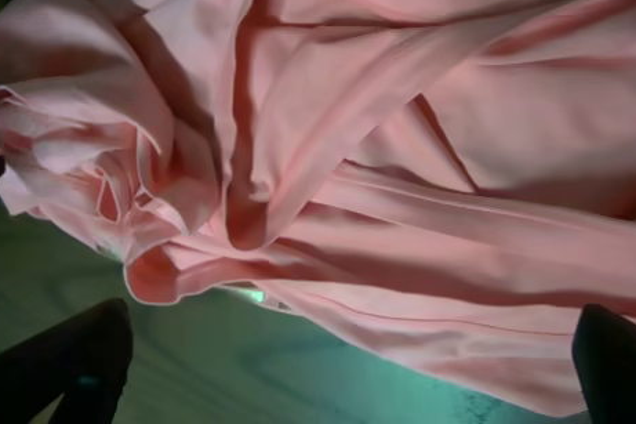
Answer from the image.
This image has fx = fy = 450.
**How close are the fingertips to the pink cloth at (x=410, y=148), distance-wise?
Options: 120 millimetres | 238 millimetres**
120 millimetres

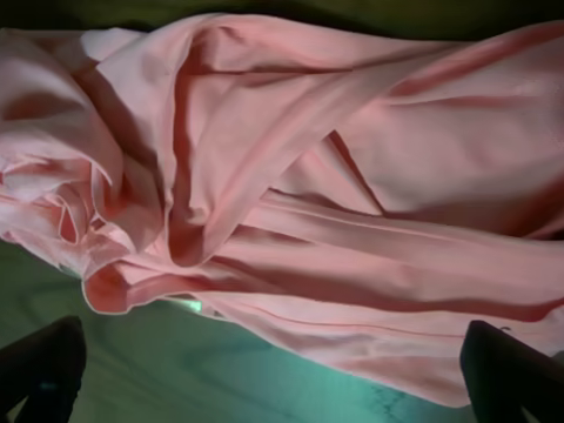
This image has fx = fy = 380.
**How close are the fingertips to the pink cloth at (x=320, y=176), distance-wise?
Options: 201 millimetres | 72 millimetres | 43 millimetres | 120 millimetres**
120 millimetres

